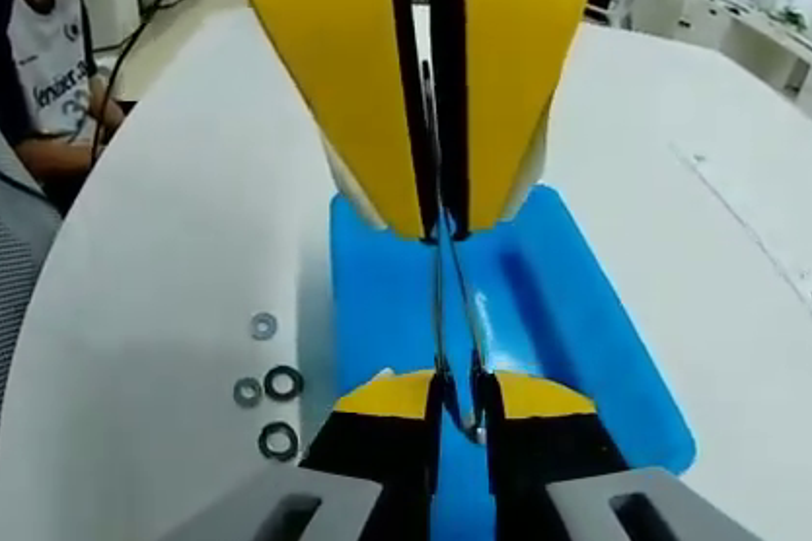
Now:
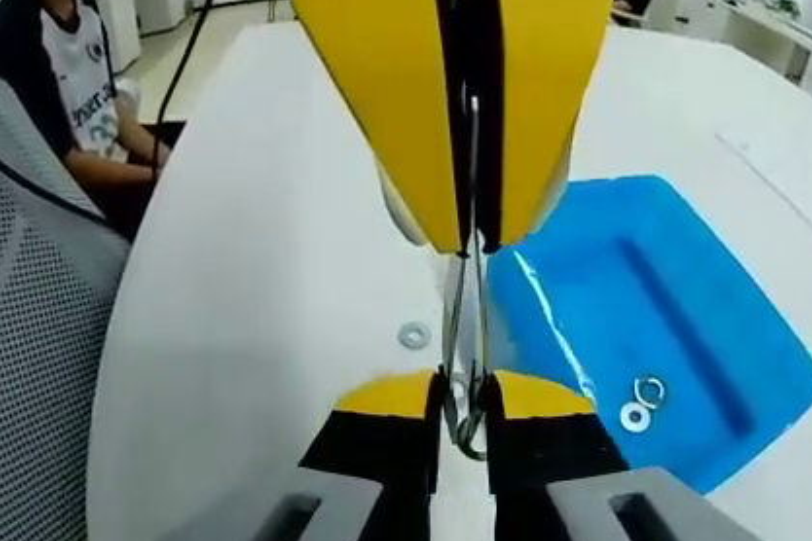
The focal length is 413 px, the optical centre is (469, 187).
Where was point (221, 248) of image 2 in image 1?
[134, 230]
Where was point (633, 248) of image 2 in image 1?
[528, 264]
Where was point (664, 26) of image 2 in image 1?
[664, 29]
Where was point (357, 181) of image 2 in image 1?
[265, 174]
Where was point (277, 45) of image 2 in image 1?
[240, 32]
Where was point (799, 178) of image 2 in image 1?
[764, 197]
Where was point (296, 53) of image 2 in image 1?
[254, 41]
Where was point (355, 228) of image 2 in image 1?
[249, 220]
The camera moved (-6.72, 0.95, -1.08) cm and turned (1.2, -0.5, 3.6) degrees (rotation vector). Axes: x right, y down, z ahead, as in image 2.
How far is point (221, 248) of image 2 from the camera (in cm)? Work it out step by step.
Match in image 1: (134, 230)
Lens distortion: too large to triangulate
Depth by eye ≈ 22.2 cm
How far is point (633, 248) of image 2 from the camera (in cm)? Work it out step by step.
Match in image 1: (528, 264)
Lens distortion: too large to triangulate
Depth by eye ≈ 25.4 cm
